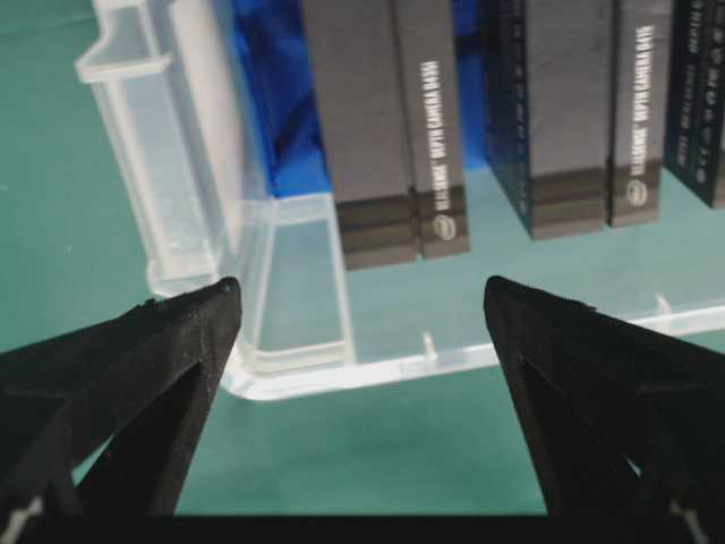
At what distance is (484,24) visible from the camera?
1.103 ft

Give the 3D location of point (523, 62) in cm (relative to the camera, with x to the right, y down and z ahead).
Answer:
(6.7, -7.9, 27.8)

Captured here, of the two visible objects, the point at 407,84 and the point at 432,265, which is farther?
the point at 432,265

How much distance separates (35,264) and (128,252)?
0.180 feet

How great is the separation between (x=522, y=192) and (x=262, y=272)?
12.1 centimetres

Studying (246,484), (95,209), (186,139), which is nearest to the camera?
(186,139)

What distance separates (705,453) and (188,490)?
488 millimetres

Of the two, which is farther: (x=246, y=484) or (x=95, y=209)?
(x=246, y=484)

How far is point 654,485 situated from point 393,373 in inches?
7.38

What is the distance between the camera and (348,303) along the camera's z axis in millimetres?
305

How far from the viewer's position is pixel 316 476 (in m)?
0.521

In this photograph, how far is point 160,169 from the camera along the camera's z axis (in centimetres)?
23.4

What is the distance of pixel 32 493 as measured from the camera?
90mm

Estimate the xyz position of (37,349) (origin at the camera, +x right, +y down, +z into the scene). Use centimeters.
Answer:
(-5.0, 1.3, 11.4)

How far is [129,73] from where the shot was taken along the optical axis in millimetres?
219

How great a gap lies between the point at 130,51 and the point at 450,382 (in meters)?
0.328

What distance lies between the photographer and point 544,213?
0.303m

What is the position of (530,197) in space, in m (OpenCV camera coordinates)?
(0.075, -0.029, 0.301)

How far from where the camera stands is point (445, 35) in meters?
0.264

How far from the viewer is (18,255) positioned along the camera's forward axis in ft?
1.350

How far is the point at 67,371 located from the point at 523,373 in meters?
0.082

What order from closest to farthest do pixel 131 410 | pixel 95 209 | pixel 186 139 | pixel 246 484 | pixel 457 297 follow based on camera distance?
pixel 131 410
pixel 186 139
pixel 457 297
pixel 95 209
pixel 246 484

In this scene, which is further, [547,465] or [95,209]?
[95,209]
